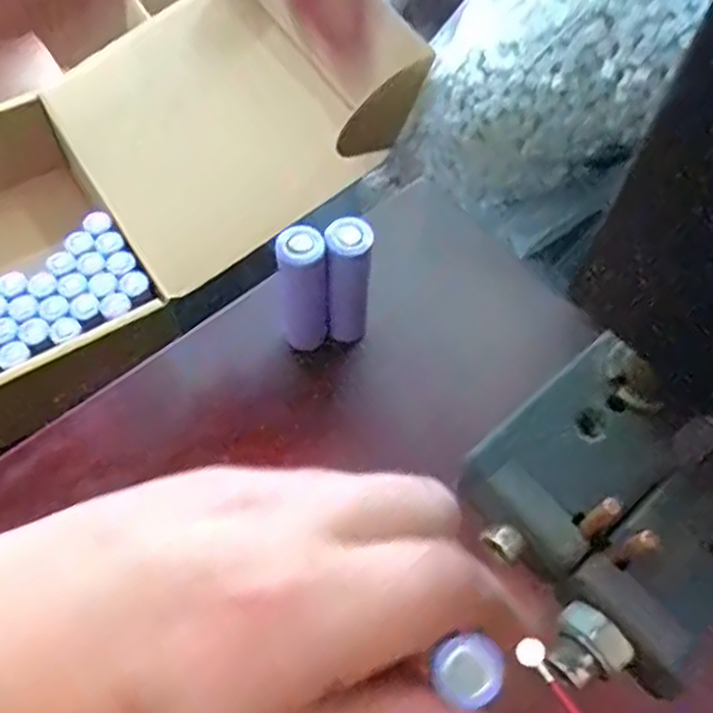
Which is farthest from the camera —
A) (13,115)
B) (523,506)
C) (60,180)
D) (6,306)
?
(60,180)

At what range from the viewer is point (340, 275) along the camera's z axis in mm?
221

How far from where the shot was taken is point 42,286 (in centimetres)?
34.5

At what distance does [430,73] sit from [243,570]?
25.3cm

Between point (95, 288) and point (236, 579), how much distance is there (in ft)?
0.80

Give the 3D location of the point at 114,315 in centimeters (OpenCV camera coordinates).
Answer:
(-11.4, -1.9, 33.9)

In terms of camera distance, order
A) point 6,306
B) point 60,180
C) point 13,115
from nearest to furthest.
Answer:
point 6,306
point 13,115
point 60,180

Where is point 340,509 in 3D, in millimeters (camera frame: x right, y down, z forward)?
(-4, 35, 164)

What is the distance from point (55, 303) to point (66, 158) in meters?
0.14

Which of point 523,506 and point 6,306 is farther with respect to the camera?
point 6,306

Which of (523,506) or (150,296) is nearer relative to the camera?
(523,506)

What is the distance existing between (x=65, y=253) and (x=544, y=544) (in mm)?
293

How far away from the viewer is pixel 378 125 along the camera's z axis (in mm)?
324

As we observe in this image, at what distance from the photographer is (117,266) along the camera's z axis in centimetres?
35.4

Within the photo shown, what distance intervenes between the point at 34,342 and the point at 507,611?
0.843 ft

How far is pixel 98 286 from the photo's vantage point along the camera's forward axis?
1.141ft

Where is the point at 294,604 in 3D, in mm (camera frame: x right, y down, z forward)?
(-12, 48, 138)

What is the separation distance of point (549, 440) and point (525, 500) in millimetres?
13

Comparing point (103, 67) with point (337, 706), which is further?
point (103, 67)

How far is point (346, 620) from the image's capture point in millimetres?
139

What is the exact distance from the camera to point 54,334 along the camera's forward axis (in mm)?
332

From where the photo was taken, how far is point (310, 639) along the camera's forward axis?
0.446 ft

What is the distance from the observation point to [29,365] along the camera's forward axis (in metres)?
0.32
